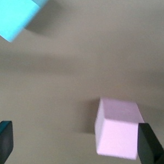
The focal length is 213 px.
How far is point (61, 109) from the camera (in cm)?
36.0
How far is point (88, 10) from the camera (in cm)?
29.1
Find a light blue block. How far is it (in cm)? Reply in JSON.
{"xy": [5, 2], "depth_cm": 23.0}
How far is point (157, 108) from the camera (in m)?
0.357
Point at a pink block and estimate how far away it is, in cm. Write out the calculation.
Pixel: (117, 135)
Endpoints: (114, 156), (122, 101)
Size in the image = √((122 − 114)² + (156 − 101)²) = 56 px
True size ≈ 8.1 cm
Depth = focal length × true size / size in the image = 213 × 8.1 / 56 = 30.8 cm
